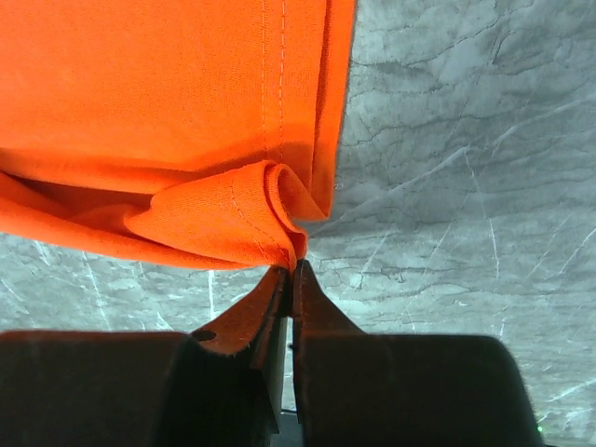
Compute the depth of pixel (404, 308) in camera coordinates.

7.3 inches.

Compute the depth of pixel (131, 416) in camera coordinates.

1.2 inches.

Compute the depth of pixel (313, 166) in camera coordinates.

5.2 inches.

